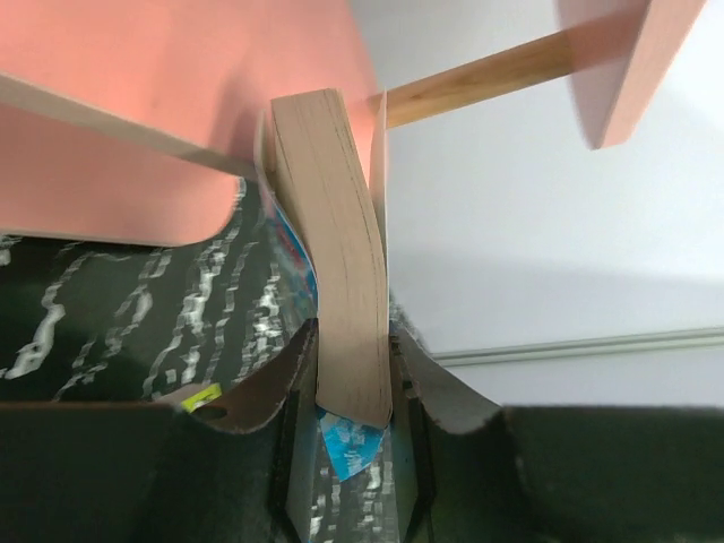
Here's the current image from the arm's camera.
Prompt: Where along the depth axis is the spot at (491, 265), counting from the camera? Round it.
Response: approx. 80 centimetres

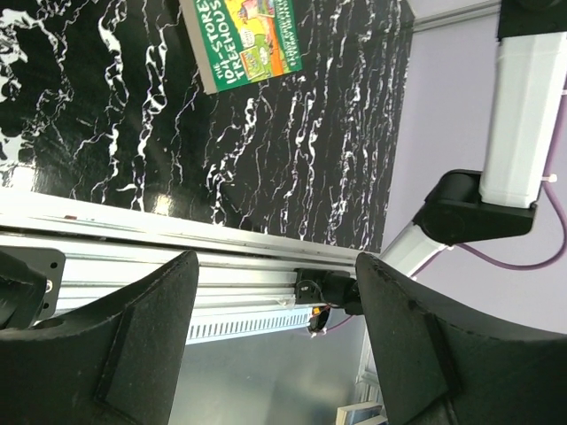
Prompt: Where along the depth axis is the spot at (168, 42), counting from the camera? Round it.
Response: approx. 42 centimetres

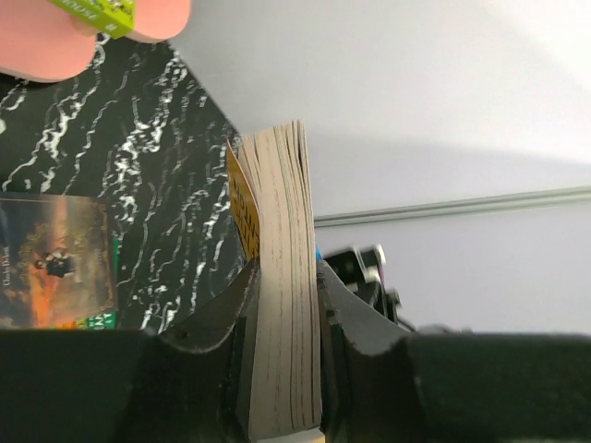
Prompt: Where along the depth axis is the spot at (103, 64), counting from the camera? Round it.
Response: approx. 53 centimetres

